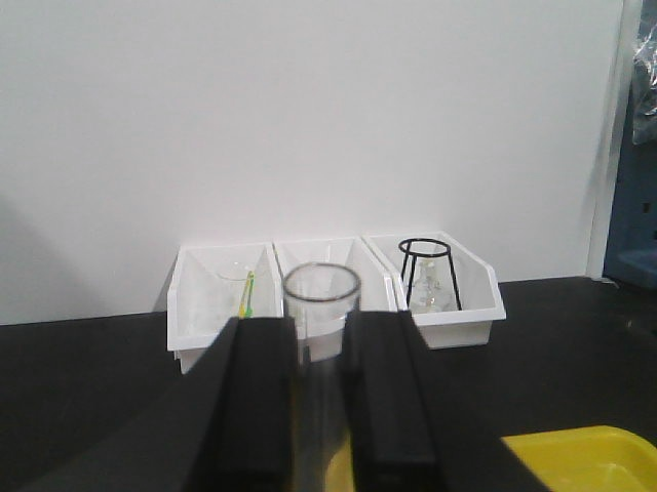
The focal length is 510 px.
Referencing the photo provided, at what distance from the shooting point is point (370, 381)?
0.09 metres

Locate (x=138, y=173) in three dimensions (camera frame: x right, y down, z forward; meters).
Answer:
(-0.284, -0.081, 0.809)

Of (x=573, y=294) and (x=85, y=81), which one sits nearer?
(x=85, y=81)

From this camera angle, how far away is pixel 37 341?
2.571 feet

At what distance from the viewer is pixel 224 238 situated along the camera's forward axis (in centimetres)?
86.5

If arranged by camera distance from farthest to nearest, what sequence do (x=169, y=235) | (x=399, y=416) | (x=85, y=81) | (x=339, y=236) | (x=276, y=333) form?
(x=339, y=236), (x=169, y=235), (x=85, y=81), (x=276, y=333), (x=399, y=416)

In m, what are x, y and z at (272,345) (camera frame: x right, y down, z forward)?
(-0.009, 0.025, 0.102)

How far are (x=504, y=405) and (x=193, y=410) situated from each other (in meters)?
0.63

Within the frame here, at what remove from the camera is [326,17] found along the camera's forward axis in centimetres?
79.5

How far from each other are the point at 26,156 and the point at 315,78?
458mm

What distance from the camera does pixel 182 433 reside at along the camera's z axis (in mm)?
74

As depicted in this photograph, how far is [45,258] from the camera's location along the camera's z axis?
2.687 feet

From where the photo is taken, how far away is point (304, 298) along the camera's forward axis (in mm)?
113

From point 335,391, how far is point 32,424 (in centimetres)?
63.5

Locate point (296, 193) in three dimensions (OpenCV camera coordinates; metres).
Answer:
(-0.036, -0.054, 0.866)

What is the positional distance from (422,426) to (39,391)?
2.361 feet

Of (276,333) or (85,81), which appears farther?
(85,81)

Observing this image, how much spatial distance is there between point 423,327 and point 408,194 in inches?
10.59

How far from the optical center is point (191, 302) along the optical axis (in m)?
0.76

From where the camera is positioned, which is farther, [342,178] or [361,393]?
[342,178]

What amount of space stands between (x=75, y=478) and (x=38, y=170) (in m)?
0.83

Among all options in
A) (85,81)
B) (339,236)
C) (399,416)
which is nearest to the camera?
(399,416)

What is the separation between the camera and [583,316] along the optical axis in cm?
85.2
